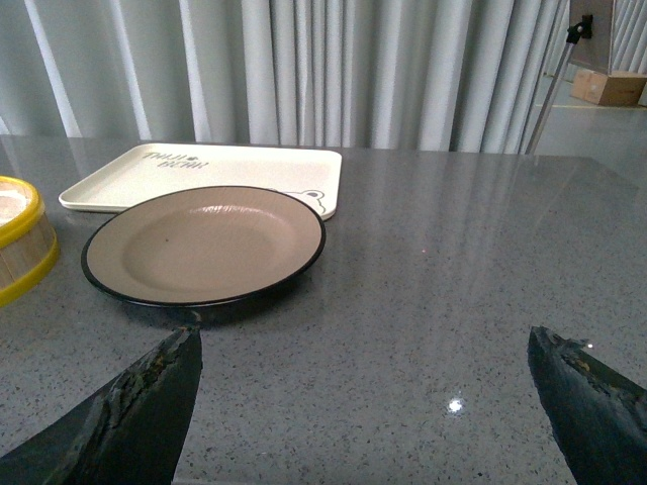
Q: Relative to my gripper, is the plate at (203, 247) on the left or the right?
A: I'm going with left.
Q: right shift needed to reach the steamer basket at (27, 236)?
A: no
Q: From the fingertips, how far forward (along the gripper axis) is the plate at (203, 247), in centimeters?
A: Estimated 28.7 centimeters.
